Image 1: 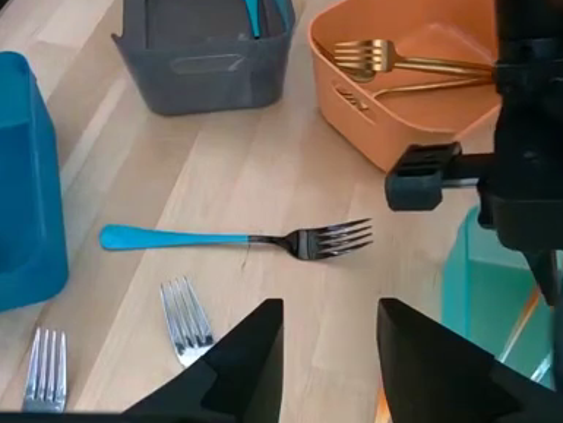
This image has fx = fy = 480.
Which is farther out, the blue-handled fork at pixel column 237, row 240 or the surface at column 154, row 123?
the surface at column 154, row 123
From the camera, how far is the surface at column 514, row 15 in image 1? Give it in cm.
20.1 cm
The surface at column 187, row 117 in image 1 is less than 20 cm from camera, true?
no
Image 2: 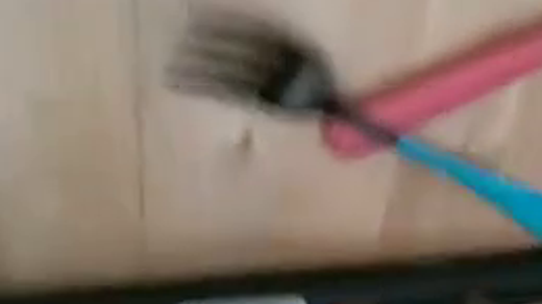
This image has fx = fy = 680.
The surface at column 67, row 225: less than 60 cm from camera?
yes
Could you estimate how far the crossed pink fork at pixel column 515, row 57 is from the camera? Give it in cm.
23.4 cm
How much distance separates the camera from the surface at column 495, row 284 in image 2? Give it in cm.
28.2 cm
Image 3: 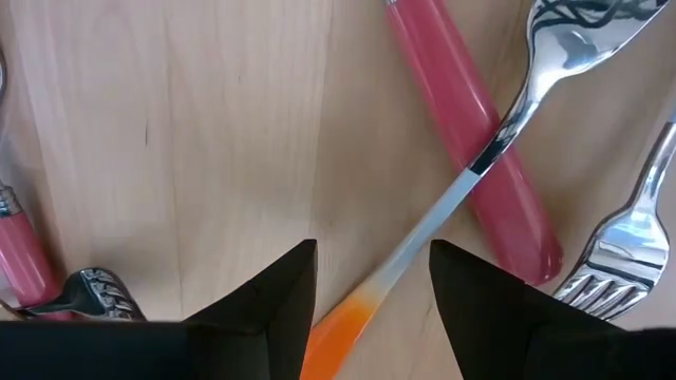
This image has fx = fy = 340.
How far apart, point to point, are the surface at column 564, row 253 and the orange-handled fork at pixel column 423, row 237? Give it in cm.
4.8 cm
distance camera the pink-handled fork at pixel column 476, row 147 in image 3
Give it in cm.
9.4 cm
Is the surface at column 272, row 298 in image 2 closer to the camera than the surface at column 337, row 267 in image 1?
yes
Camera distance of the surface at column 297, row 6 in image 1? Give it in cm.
49.4 cm
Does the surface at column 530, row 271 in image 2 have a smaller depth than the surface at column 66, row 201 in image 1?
yes
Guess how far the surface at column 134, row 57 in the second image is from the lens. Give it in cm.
21.7 cm
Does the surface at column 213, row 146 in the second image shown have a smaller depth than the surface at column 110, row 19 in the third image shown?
no
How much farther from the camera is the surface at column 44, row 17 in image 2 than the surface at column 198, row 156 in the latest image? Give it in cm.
9.4 cm
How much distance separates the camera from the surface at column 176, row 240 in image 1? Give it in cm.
35.7 cm
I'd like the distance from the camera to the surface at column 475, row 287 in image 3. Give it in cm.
7.6 cm
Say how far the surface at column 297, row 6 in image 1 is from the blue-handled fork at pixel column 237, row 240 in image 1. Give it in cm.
27.4 cm
